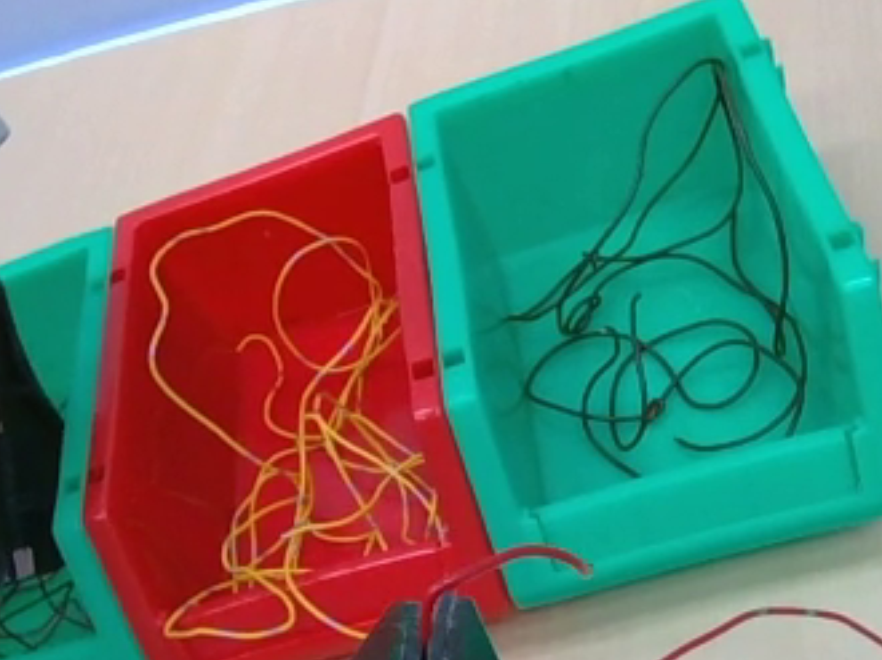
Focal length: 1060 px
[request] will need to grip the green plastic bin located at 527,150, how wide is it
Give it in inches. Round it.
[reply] approximately 5 in
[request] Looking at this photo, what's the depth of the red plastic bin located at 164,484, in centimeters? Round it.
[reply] approximately 36 cm
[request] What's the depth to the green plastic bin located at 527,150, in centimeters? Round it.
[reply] approximately 39 cm
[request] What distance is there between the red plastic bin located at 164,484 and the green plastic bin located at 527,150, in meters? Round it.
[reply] approximately 0.18 m
